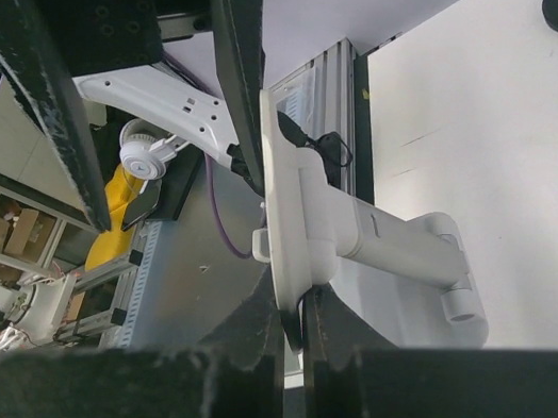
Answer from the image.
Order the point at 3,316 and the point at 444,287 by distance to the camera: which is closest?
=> the point at 444,287
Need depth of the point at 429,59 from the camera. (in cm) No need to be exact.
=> 55 centimeters
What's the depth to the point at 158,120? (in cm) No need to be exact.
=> 47 centimeters
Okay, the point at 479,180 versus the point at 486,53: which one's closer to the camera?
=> the point at 479,180
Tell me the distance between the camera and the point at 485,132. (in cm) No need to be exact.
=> 43 centimeters
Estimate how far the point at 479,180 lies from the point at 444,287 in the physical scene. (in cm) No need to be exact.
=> 28 centimeters
